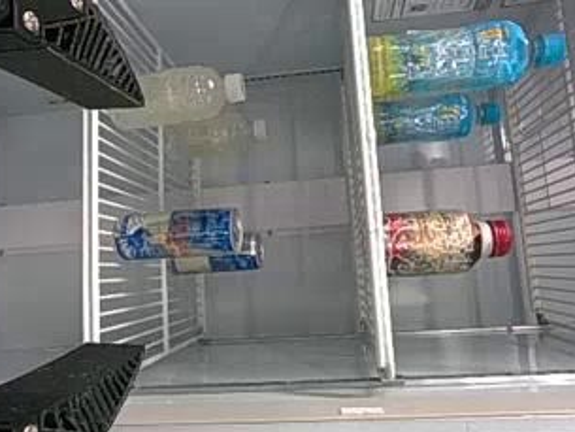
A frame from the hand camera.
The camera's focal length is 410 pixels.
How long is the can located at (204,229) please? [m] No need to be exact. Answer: 0.08m
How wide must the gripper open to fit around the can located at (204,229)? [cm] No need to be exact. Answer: 5cm
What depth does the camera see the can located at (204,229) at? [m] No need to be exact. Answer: 0.45m
